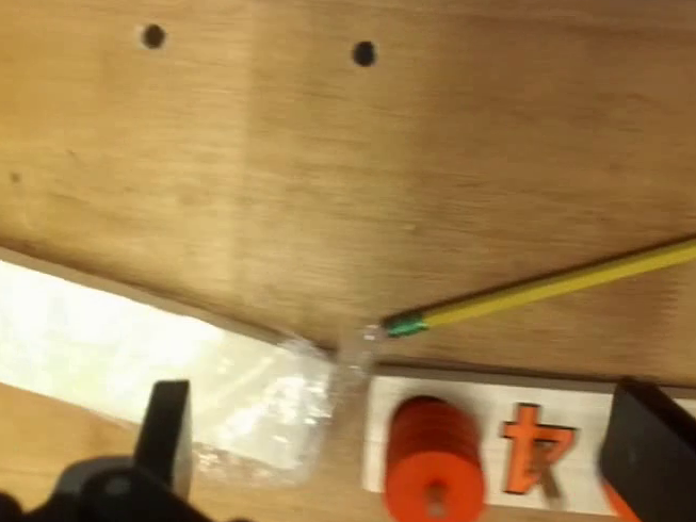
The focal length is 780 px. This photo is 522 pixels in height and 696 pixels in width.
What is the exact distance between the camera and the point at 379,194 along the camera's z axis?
311mm

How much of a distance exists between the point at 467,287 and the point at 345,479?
0.332 feet

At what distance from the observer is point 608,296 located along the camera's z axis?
1.028 feet

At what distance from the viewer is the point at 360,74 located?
0.302 metres

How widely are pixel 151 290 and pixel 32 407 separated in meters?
0.083

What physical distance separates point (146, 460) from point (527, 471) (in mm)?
231

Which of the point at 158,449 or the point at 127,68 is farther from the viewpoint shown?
the point at 127,68

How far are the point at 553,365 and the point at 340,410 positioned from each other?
8.8 cm

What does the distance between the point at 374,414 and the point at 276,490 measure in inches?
2.52

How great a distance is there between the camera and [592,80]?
11.60 inches

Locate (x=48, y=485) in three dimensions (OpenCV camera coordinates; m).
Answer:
(-0.141, 0.106, 0.352)

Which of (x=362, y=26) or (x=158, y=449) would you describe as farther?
(x=362, y=26)

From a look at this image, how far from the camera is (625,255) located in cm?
30.9

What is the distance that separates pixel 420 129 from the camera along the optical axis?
304mm

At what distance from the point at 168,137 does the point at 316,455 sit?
0.146 m

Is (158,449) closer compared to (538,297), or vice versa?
(158,449)

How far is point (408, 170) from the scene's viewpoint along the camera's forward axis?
0.308 meters

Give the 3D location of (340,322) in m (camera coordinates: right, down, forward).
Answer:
(-0.003, 0.025, 0.324)

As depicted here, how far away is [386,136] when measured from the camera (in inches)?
12.06

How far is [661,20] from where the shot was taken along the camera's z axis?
0.289 meters

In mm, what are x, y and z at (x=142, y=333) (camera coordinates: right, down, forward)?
(-80, 28, 295)
